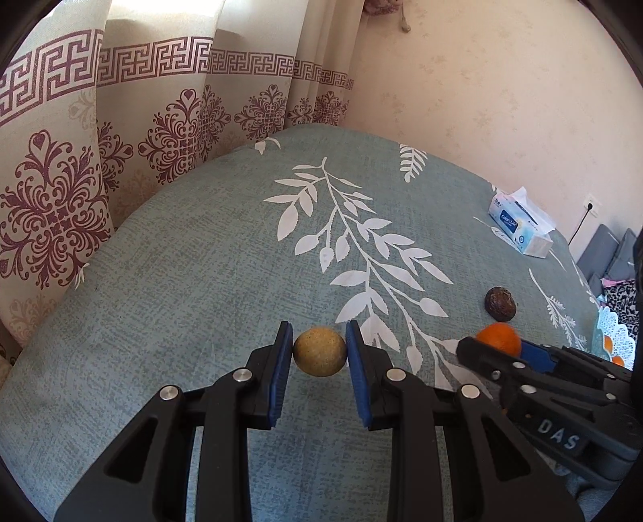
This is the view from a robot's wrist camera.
Question: Do you think the ball at column 320, row 351 or point column 427, row 238 is closer to the camera?
Answer: The ball at column 320, row 351

Question: How much farther off is point column 510, row 134 than point column 211, row 192? No need to be exact.
Answer: 21 inches

Question: Checking: how far is point column 233, row 93 from the ball at column 320, row 351? No need to be exact.
Answer: 19 inches

Question: From the camera's point of view, is point column 162, row 217 more than 4.8 inches away?
Answer: Yes

Question: how far away is point column 233, row 93 from the camera in this shot
No need to be exact.
Answer: 14 inches

Question: distance camera point column 140, row 92
No need to be exact.
Answer: 7 inches

